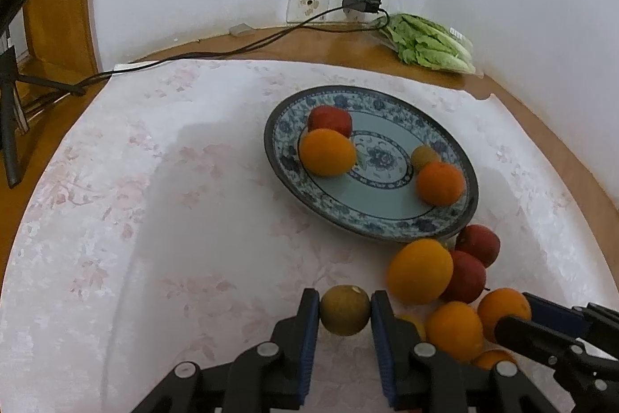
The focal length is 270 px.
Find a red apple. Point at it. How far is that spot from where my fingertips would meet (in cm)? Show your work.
Where the fingertips would meet: at (341, 298), depth ≈ 13.1 cm
Red apple: at (330, 120), depth ≈ 18.7 cm
Forward = object depth − fingertip depth = 18.7 − 13.1 = 5.6 cm
Right of the fingertips ≈ -0.8 cm
Down from the fingertips ≈ -11.3 cm
Distance = √(forward² + right² + down²) = √(5.6² + (-0.8)² + (-11.3)²) = 12.6 cm
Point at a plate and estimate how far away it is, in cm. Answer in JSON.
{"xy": [282, 155], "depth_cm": 18.1}
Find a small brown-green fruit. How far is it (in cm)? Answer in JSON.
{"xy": [345, 309], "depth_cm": 11.0}
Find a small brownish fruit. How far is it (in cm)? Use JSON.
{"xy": [424, 155], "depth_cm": 20.4}
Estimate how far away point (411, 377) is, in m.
0.071
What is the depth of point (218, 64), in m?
0.266
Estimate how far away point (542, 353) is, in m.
0.097
